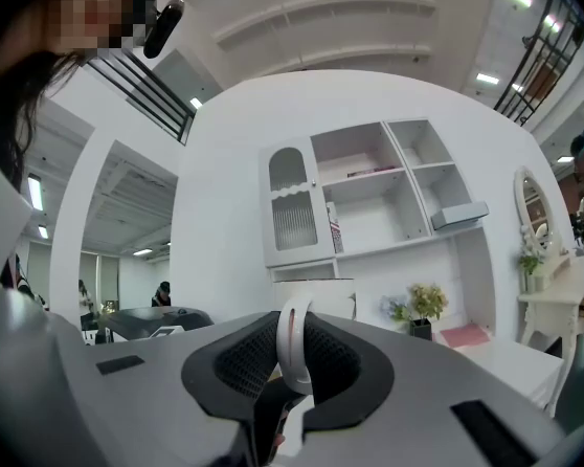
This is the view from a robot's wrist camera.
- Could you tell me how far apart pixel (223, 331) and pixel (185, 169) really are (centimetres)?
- Approximately 198.4 cm
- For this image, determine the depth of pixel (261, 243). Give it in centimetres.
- Approximately 99.0 cm
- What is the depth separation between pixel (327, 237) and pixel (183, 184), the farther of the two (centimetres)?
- Approximately 81.6 cm
